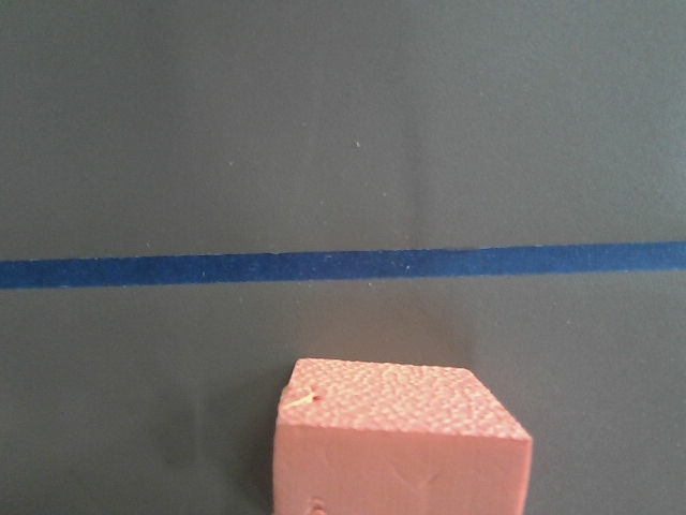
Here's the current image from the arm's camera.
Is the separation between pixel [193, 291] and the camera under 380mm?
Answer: yep
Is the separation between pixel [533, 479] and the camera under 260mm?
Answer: yep
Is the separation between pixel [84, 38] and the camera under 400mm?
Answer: yep
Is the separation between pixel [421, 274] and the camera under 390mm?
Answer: yep
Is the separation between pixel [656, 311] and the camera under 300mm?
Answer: yep
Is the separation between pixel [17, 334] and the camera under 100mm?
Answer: nope
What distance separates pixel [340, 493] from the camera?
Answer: 119mm
